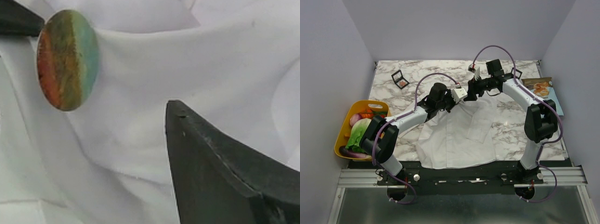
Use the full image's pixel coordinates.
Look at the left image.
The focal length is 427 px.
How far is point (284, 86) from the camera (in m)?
0.245
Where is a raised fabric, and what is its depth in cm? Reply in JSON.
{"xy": [202, 64], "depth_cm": 20.1}
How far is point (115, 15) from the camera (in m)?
0.199
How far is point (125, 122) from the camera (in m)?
0.203
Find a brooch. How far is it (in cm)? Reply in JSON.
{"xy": [69, 59], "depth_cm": 17.7}
